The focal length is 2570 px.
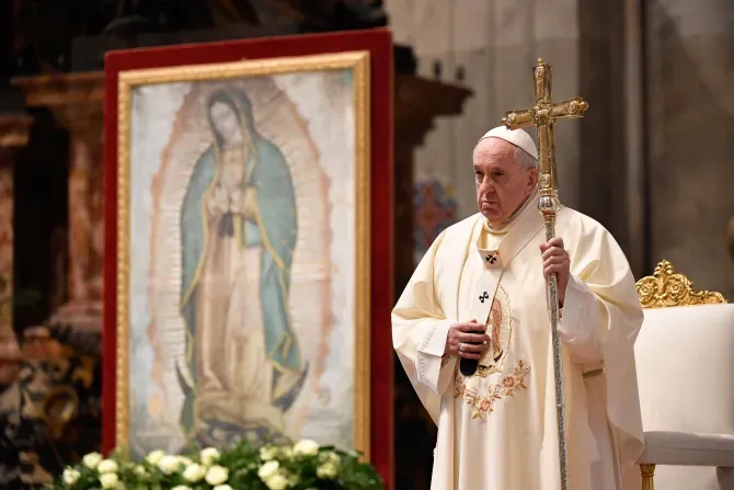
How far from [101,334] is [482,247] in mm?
5898

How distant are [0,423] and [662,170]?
15.1 ft

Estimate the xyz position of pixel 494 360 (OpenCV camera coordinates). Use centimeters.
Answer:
(41, 37, 825)

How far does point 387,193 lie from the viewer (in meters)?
13.1

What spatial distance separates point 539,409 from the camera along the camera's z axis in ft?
26.7

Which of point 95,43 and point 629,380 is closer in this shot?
point 629,380

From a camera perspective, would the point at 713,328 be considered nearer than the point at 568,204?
Yes

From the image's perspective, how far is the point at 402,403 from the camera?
42.8 feet

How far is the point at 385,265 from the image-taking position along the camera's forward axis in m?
13.1

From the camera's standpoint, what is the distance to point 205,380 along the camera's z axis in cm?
1373

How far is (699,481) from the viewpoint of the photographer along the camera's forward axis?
996 cm

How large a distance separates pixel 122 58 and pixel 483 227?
5788 mm

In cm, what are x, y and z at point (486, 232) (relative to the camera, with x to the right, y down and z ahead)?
(41, -4, 876)

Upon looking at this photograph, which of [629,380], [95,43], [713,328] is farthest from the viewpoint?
[95,43]

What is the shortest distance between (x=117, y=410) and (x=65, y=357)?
63 centimetres

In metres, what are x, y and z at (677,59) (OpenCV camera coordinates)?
(1.44, -0.86, 11.93)

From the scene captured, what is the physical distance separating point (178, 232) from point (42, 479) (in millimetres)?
1697

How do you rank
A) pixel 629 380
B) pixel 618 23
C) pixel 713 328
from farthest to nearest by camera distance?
pixel 618 23 > pixel 713 328 > pixel 629 380

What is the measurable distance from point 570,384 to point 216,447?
5.71 metres

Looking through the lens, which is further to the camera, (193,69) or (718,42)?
(193,69)

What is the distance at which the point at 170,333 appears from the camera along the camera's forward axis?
45.4ft

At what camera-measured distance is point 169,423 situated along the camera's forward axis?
13820 millimetres

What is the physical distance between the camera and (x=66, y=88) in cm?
1468
